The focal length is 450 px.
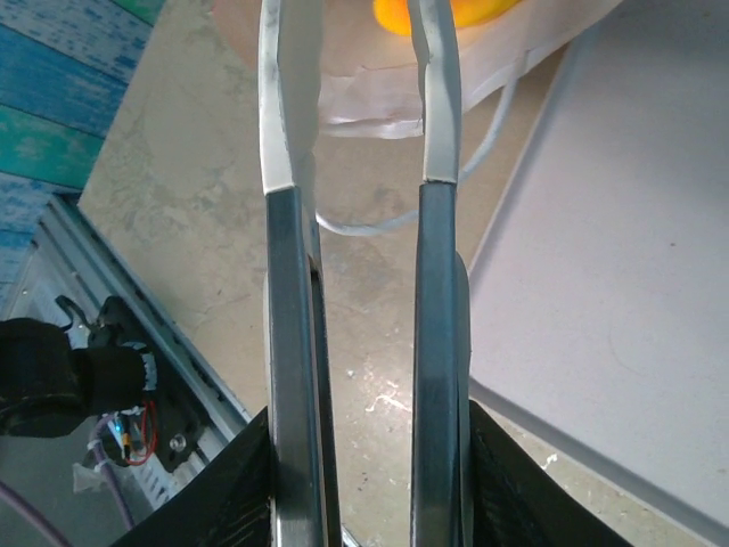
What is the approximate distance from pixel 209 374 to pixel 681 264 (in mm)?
369

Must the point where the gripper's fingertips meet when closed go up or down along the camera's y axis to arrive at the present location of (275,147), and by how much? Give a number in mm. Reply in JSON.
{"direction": "up", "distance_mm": 57}

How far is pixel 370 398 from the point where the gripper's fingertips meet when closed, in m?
0.230

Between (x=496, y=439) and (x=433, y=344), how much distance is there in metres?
0.018

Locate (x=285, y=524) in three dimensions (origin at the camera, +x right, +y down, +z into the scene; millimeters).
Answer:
(-13, 41, 72)

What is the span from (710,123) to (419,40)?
21.5 cm

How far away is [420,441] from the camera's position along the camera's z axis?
0.077 meters

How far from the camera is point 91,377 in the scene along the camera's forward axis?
381 millimetres

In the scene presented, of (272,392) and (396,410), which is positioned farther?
(396,410)

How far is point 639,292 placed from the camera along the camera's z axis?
238 mm

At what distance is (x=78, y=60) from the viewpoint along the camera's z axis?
0.530 m

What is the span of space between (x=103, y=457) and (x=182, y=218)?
0.875 feet

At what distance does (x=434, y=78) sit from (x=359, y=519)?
30.9 centimetres

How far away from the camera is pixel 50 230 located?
0.586 metres

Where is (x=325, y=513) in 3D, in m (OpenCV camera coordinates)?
(-0.007, 0.040, 0.073)

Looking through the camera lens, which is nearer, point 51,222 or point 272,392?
point 272,392

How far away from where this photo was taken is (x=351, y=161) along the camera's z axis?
1.140ft

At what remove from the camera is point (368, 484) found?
312mm

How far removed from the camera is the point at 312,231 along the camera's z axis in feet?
0.298

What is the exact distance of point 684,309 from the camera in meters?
0.227

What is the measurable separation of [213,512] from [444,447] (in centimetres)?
3.8

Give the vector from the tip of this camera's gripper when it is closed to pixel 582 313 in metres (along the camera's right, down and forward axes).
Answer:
(0.122, -0.008, 0.156)

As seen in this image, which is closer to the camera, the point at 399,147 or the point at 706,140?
the point at 706,140

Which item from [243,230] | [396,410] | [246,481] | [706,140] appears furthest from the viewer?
[243,230]

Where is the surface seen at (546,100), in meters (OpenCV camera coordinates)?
(0.111, -0.104, 0.272)

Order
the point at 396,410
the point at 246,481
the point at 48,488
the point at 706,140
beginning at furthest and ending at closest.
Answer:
the point at 48,488 → the point at 396,410 → the point at 706,140 → the point at 246,481

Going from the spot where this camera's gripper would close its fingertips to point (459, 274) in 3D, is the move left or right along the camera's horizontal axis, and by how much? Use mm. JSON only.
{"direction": "right", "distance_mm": 17}
